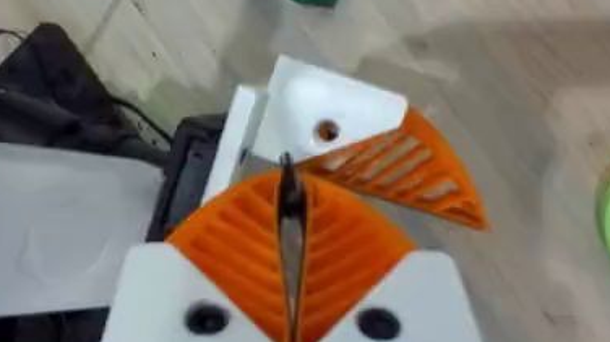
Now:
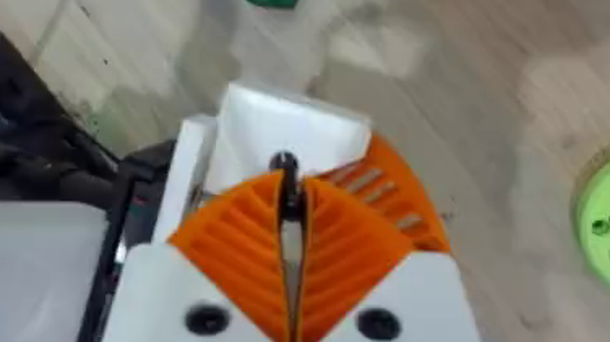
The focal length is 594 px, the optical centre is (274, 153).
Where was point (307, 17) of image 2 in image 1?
[346, 15]
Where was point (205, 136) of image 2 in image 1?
[255, 103]
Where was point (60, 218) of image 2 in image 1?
[126, 169]
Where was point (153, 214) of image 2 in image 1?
[206, 174]
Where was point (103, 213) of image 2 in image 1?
[159, 169]
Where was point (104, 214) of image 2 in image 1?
[161, 171]
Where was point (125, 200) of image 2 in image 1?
[182, 158]
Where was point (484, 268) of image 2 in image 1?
[509, 261]
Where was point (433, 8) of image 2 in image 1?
[467, 10]
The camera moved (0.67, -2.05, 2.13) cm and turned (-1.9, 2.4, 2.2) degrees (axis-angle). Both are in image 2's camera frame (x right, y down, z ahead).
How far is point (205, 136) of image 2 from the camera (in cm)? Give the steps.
Match in image 1: (255, 103)
Lens distortion: small
With the camera's turn undone = (255, 103) rotated by (1.9, -2.4, -2.2) degrees = (228, 84)
Disparity in y = 84 − 136 = -52 px
Pixels from centre = 84 − 153 = -69 px
Depth = (focal length × move down − pixels from centre × move ahead) ÷ disparity = (594 × (-2.05) − (-69) × 2.13) ÷ (-52) = (-1217.7 − (-146.97)) ÷ (-52) = -1070.73 ÷ (-52) = 20.6 cm
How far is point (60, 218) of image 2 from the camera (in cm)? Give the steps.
Match in image 1: (126, 169)
Lens distortion: small
With the camera's turn undone = (126, 169) rotated by (1.9, -2.4, -2.2) degrees = (100, 156)
Disparity in y = 156 − 218 = -62 px
Pixels from centre = 156 − 153 = 3 px
Depth = (focal length × move down − pixels from centre × move ahead) ÷ disparity = (594 × (-2.05) − 3 × 2.13) ÷ (-62) = (-1217.7 − 6.39) ÷ (-62) = -1224.09 ÷ (-62) = 19.7 cm
